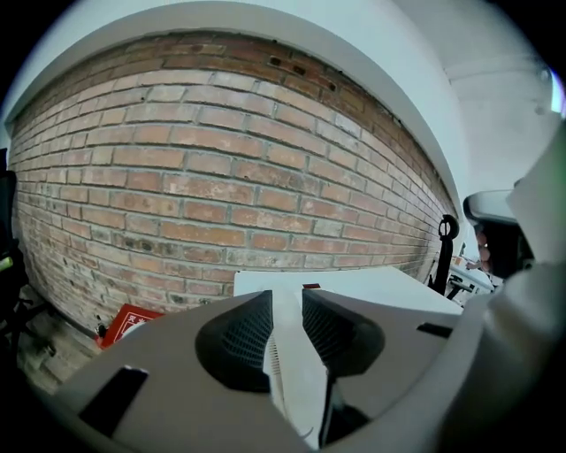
Tell me if the spot at pixel 333,214 is nearer to the camera than 60 centimeters.
a) Yes
b) No
=> a
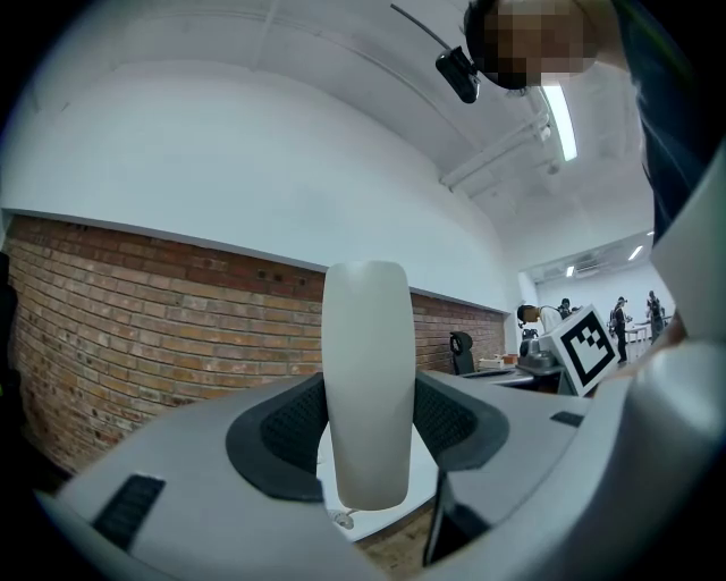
Tell me if the spot at pixel 222,362 is nearer to the camera than 100 centimeters.
a) Yes
b) No
=> a
